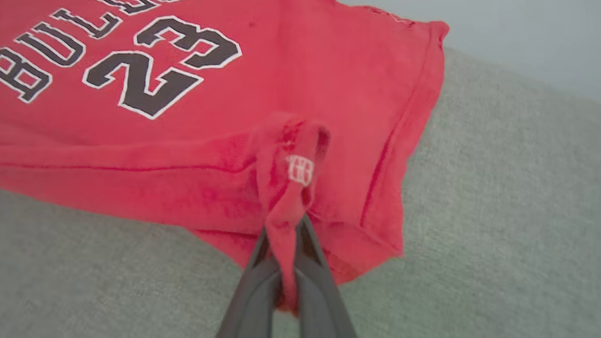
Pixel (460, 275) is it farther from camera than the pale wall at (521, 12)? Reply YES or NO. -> NO
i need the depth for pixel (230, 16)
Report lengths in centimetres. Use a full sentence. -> Pixel (230, 16) has a depth from the camera of 21.9 centimetres.
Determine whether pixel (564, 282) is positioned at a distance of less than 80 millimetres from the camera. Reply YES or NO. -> NO
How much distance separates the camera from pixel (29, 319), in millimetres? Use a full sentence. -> Along the camera's viewing axis, pixel (29, 319) is 143 millimetres out.
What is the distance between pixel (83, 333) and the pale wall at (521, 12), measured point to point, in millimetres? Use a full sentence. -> A straight line from pixel (83, 333) to the pale wall at (521, 12) would be 480 millimetres long.
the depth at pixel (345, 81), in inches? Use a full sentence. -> From the lens, pixel (345, 81) is about 7.6 inches away.
